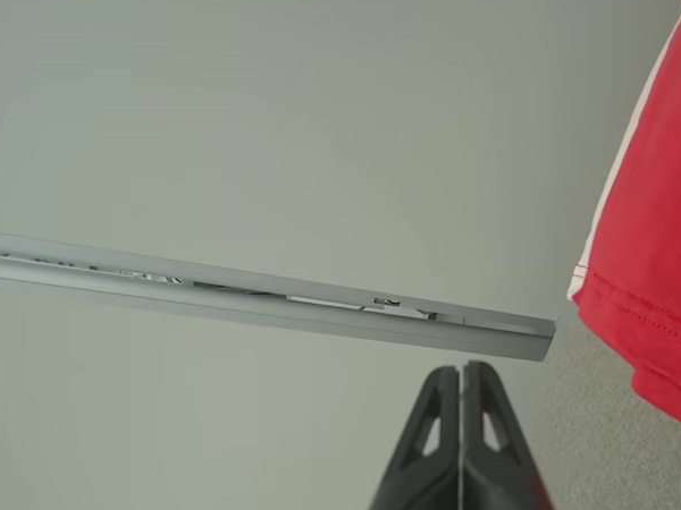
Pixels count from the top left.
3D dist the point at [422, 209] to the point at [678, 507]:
52 cm
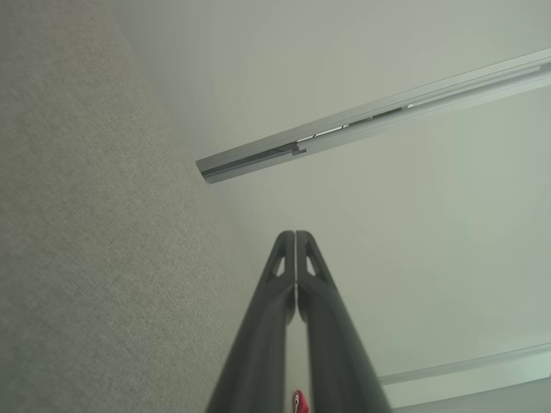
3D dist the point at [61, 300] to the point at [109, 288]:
3 cm
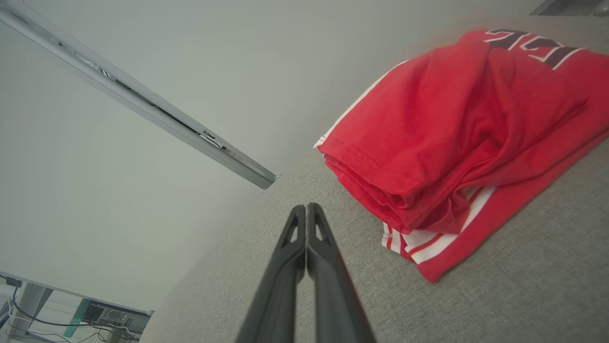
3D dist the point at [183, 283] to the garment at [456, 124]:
63 cm
